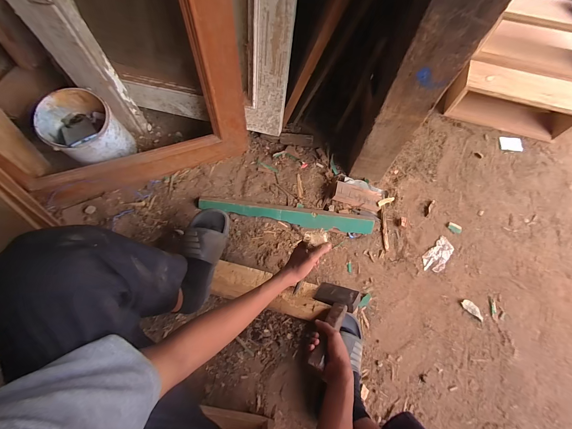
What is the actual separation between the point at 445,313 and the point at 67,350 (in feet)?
2.817

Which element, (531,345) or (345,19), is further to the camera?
(531,345)

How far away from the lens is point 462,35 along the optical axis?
16.99 inches

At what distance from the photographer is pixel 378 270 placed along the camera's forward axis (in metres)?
0.790

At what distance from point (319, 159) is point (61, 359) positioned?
2.695ft

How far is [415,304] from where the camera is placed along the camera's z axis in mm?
760

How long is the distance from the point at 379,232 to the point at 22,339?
811 mm

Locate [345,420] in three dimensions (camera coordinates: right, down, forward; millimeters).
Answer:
(92, 320, 400)

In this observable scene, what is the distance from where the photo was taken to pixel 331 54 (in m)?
0.694

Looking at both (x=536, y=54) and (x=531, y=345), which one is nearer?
(x=531, y=345)

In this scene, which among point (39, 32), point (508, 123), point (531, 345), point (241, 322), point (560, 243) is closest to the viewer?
point (241, 322)

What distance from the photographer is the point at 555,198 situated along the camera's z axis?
90.2 cm

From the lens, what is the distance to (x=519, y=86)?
89.9cm

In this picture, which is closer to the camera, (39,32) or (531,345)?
(39,32)

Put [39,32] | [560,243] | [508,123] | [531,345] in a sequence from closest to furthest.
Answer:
[39,32]
[531,345]
[560,243]
[508,123]

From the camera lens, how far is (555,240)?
0.852 meters

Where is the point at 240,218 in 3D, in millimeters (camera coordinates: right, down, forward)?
(-146, 13, 830)

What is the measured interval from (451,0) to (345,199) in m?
0.535

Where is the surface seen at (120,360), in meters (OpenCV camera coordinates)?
(-0.183, 0.161, 0.285)

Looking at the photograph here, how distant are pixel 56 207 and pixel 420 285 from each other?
1132mm

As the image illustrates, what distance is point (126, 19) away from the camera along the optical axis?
758 mm

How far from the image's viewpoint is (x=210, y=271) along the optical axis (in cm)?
68.7

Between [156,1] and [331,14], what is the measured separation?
575 millimetres
